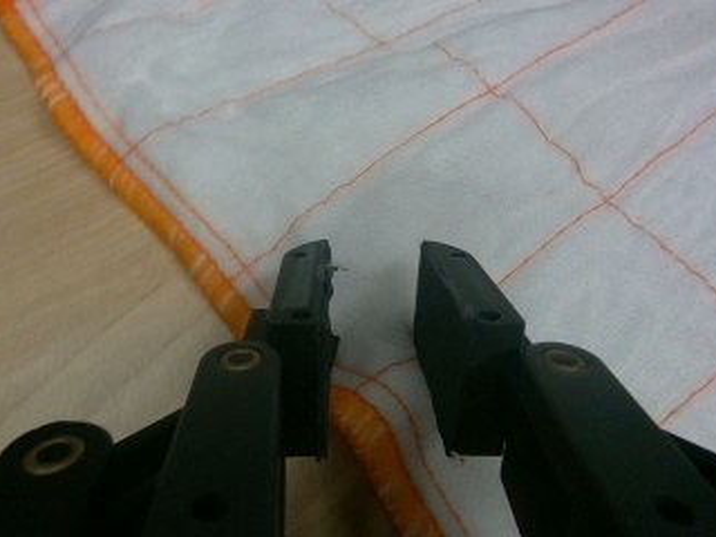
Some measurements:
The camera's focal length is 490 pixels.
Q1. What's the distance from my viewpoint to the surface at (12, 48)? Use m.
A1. 0.145 metres

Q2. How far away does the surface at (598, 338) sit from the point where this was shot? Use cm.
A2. 11.1 centimetres

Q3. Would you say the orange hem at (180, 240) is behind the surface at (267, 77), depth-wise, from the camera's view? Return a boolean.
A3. false

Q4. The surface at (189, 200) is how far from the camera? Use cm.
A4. 12.3 centimetres

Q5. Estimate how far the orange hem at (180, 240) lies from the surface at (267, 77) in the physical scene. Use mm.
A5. 59 millimetres

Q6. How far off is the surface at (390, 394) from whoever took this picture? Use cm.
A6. 9.4 centimetres

